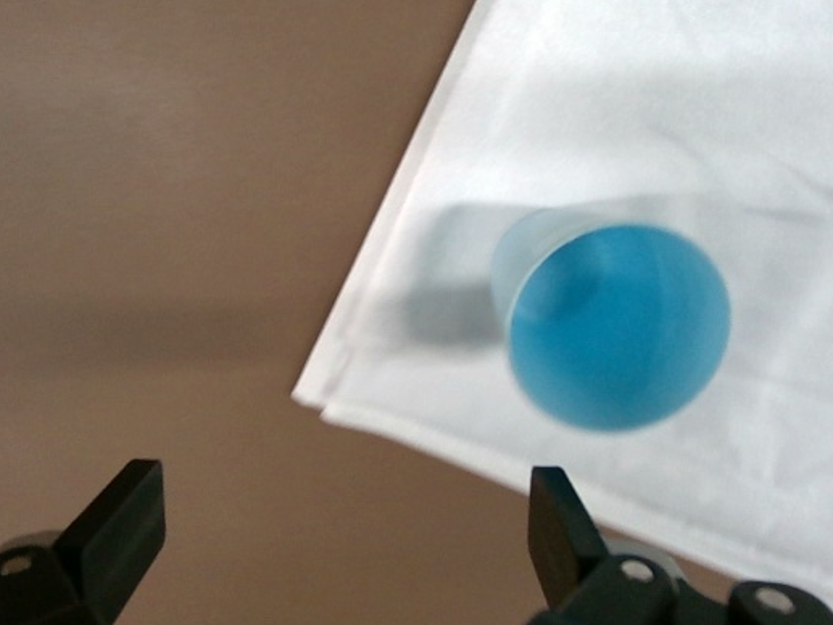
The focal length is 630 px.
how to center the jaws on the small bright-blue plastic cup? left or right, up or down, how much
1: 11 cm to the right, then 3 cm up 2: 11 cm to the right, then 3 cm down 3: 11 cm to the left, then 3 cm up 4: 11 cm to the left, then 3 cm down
1: 11 cm to the right, then 3 cm up
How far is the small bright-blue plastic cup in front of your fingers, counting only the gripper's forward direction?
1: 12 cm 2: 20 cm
1: 12 cm
